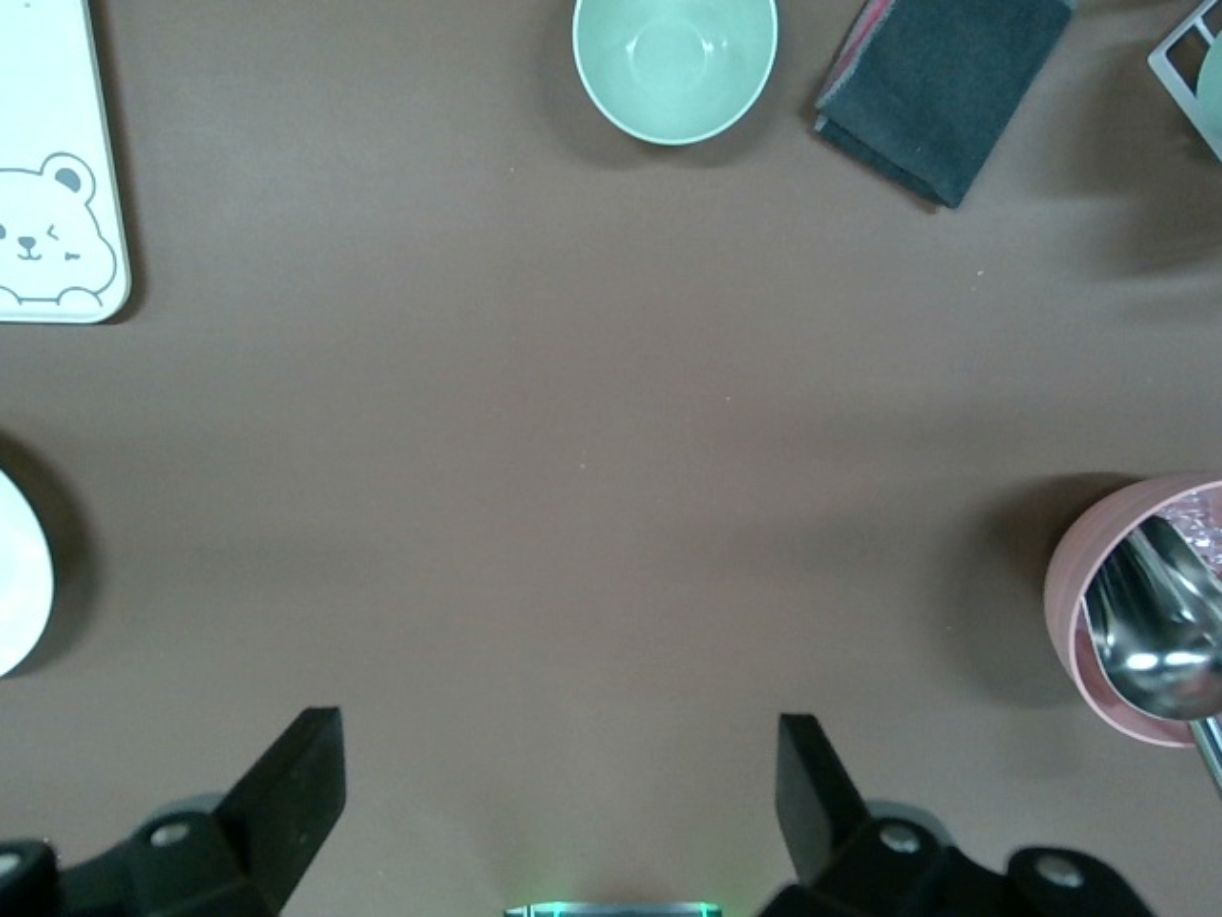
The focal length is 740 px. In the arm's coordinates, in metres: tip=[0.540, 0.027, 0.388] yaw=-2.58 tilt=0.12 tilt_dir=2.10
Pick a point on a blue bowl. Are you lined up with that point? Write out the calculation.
Blue bowl: pixel (673, 71)
Going straight down, the gripper lands at: (597, 415)
Gap right in the image ≈ 0.054 m
Gap up in the image ≈ 0.229 m
Image right, in the arm's axes = (cos(yaw), sin(yaw)) = (cos(-2.58), sin(-2.58)) = (-0.846, -0.533)
Image up, in the arm's axes = (-sin(yaw), cos(yaw)) = (0.533, -0.846)
Move = gap right * image right + gap up * image up = 0.054 * (-0.846, -0.533) + 0.229 * (0.533, -0.846) = (0.076, -0.223) m
New position = tip + move = (0.540, 0.027) + (0.076, -0.223) = (0.616, -0.196) m
Length of the move = sqrt(0.076^2 + (-0.223)^2) = 0.236 m
Lined up (within 0.02 m)? 0.236 >= 0.02, so no
